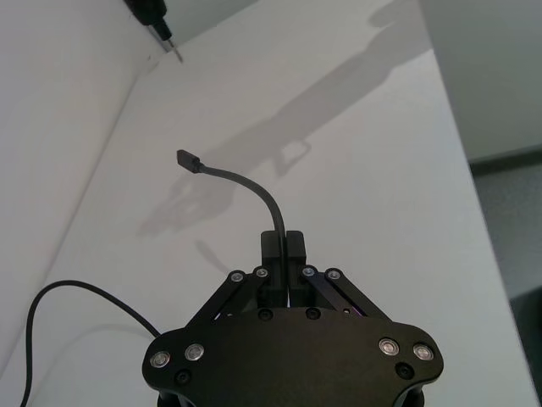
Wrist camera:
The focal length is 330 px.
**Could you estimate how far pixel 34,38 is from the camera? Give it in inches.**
23.8 in

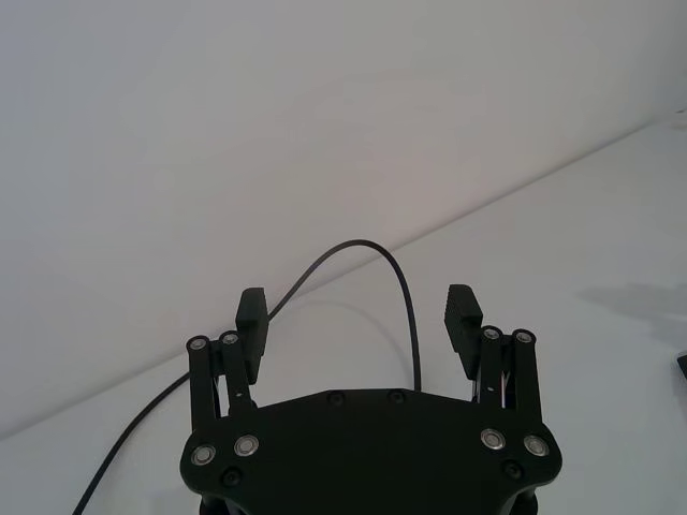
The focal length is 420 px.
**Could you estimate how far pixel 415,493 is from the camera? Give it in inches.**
3.7 in

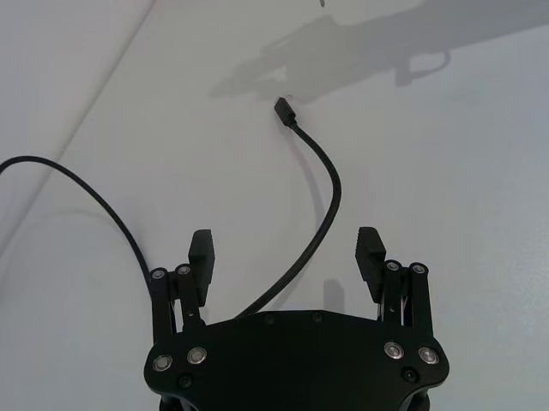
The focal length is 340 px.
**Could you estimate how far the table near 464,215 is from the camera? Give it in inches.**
9.8 in

